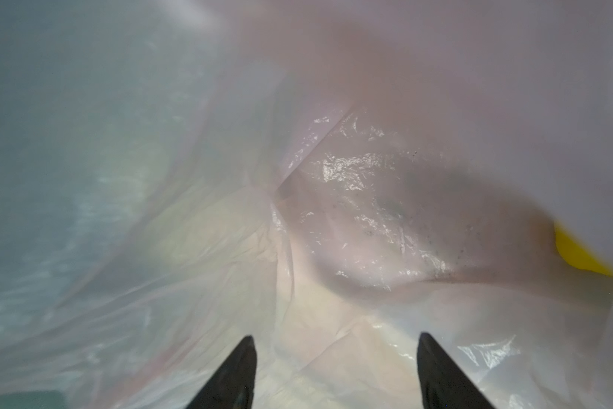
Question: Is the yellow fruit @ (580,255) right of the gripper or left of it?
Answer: right

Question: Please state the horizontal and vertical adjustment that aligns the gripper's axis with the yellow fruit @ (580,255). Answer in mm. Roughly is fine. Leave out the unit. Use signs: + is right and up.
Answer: 204, -40

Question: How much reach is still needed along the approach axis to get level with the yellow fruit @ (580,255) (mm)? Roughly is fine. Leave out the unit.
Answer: 104

